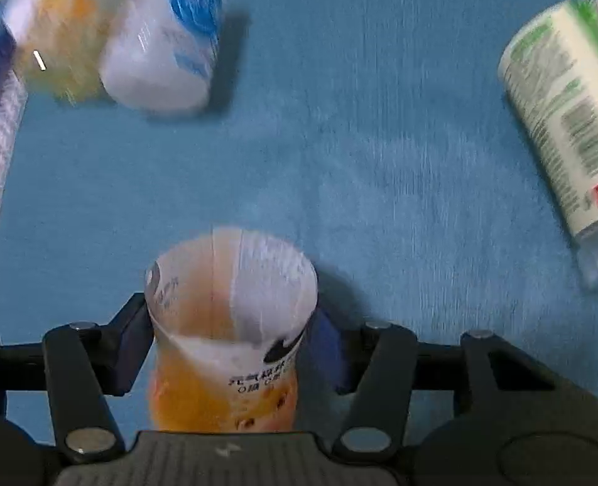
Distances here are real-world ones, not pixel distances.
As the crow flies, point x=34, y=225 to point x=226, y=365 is 21.4 cm.
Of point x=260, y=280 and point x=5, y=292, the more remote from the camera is point x=5, y=292.
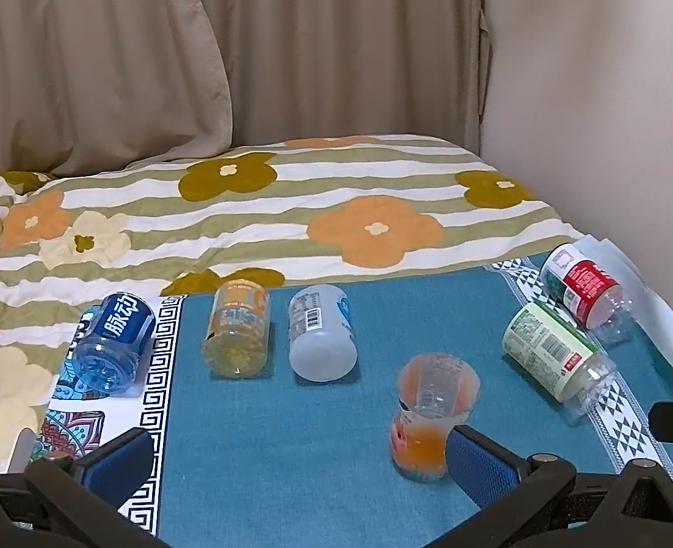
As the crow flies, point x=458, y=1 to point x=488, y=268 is 123.0 cm.
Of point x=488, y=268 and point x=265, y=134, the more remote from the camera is point x=265, y=134.
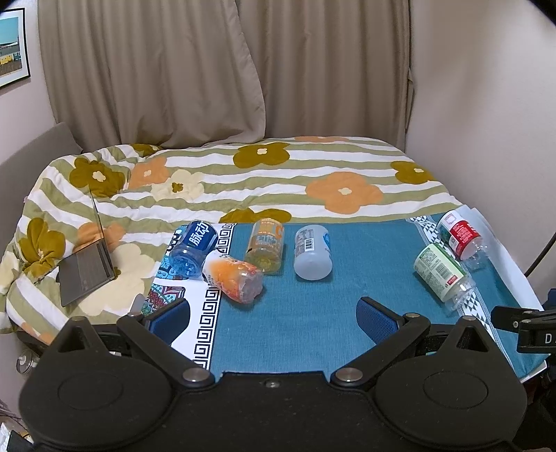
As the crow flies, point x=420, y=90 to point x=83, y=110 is 199.2 cm.
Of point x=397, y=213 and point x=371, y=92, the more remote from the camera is point x=371, y=92.
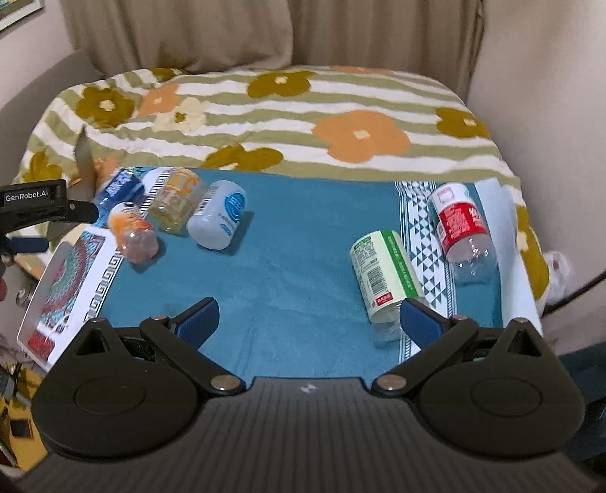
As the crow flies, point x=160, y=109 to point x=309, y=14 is 80.8 cm.
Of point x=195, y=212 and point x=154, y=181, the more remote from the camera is point x=154, y=181.
